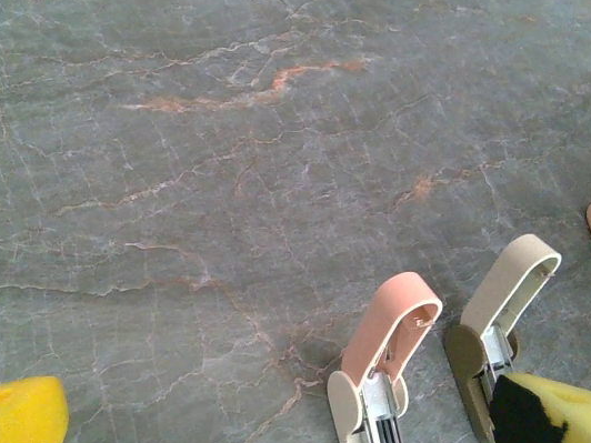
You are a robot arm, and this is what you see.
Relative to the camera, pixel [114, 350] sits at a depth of 18 centimeters.
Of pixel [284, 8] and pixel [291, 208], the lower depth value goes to pixel [291, 208].
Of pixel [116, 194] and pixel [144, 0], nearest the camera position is pixel [116, 194].
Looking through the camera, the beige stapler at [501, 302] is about 21 centimeters away.
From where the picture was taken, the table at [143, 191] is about 21 centimeters away.
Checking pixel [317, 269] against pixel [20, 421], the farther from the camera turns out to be pixel [317, 269].
